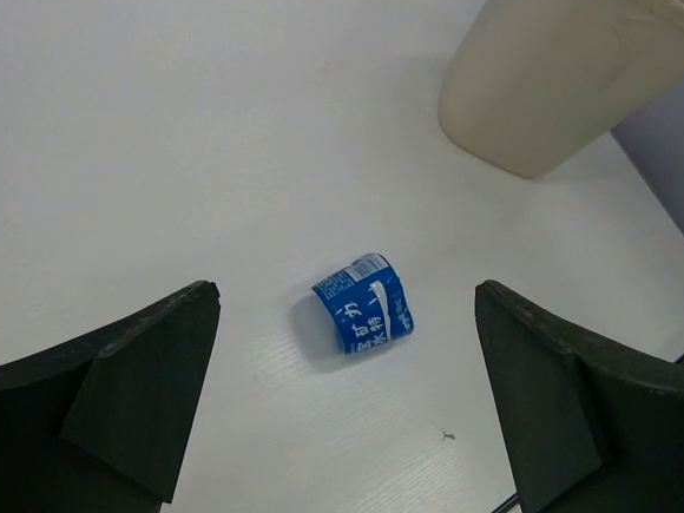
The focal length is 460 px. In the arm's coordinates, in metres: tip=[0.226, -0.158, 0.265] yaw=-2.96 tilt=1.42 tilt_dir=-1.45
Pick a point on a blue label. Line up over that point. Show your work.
Blue label: at (363, 295)
Spot straight below the gripper: (241, 411)
Error right in the picture ≈ 0.080 m
Error up in the picture ≈ 0.087 m
Picture right, in the arm's axes = (cos(yaw), sin(yaw)) = (cos(-2.96), sin(-2.96)) = (-0.984, -0.181)
Picture up, in the arm's axes = (-sin(yaw), cos(yaw)) = (0.181, -0.984)
Move = error right × picture right + error up × picture up = 0.080 × (-0.984, -0.181) + 0.087 × (0.181, -0.984) = (-0.063, -0.100) m
Goal = tip + move = (0.226, -0.158) + (-0.063, -0.100) = (0.163, -0.258) m
Distance to move = √((-0.063)² + (-0.100)²) = 0.118 m
Lined up before the move (within 0.02 m)? 0.118 ≥ 0.02, so no
